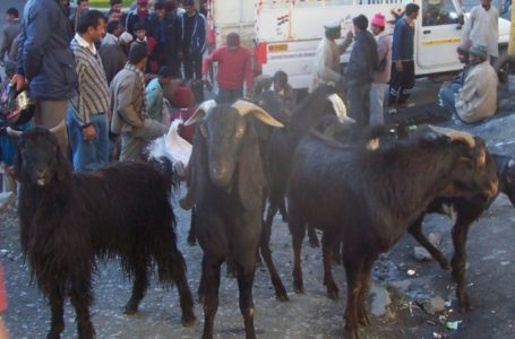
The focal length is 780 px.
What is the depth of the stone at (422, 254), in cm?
799.2
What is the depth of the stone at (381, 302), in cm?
691.8
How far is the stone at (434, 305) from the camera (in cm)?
691.0
